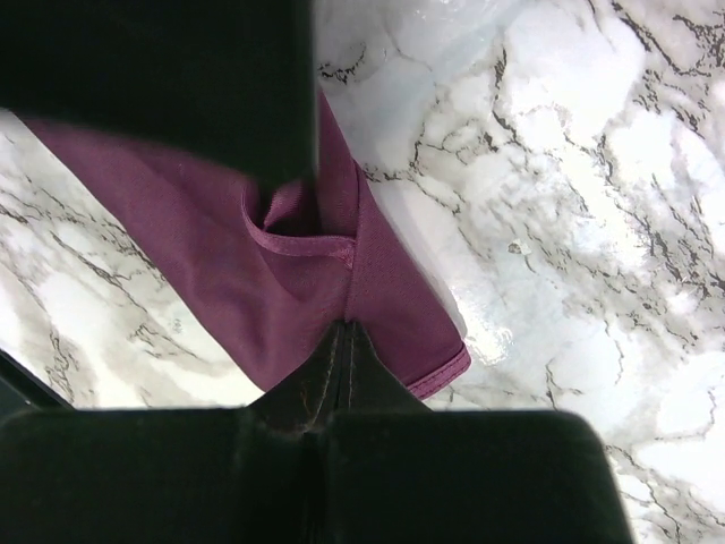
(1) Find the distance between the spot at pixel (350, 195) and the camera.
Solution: roughly 0.142 metres
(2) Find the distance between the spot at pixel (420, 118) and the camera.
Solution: roughly 0.139 metres
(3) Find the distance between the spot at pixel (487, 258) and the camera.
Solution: roughly 0.156 metres
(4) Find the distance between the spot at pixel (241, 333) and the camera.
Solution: roughly 0.161 metres
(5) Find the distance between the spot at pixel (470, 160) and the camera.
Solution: roughly 0.143 metres
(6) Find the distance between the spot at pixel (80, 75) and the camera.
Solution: roughly 0.067 metres
